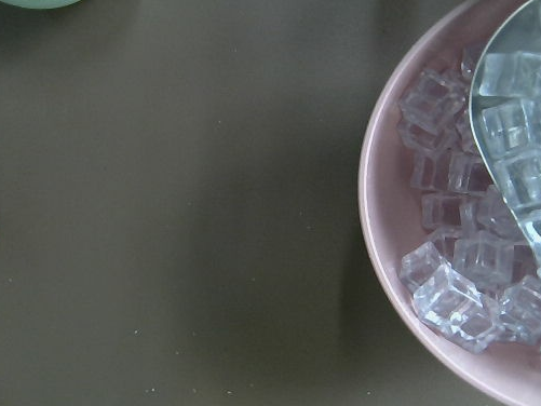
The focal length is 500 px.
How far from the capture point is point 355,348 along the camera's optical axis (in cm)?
31.6

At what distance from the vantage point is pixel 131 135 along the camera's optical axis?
0.348 m

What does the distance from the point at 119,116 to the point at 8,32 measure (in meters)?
0.114

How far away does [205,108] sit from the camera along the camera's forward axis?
13.54 inches

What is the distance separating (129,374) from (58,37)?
24.8cm

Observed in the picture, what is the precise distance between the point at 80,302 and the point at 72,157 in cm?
10.3

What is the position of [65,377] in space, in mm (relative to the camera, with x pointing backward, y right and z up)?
(-337, -141, -120)

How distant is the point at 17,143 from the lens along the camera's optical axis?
0.358 m

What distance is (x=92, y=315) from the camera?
0.339 metres

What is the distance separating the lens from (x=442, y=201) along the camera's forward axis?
0.292 metres

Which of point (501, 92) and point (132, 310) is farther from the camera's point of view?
point (132, 310)

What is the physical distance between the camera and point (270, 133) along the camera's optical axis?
0.337 meters

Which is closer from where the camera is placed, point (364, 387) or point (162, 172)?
point (364, 387)

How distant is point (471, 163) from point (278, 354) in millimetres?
164

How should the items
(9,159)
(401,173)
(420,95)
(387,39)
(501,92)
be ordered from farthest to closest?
(9,159) → (387,39) → (401,173) → (420,95) → (501,92)

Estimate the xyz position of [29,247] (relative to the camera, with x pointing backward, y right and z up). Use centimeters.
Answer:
(-34.9, -17.2, -3.2)

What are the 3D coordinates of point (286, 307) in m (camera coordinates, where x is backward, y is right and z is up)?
(-0.324, 0.010, -0.068)

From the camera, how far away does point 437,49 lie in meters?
0.248

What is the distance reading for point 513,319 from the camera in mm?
254

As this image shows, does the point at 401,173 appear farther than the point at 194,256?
No

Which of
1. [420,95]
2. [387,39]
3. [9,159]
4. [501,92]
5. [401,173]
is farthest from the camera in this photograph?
[9,159]

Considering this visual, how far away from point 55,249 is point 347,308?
8.08 inches
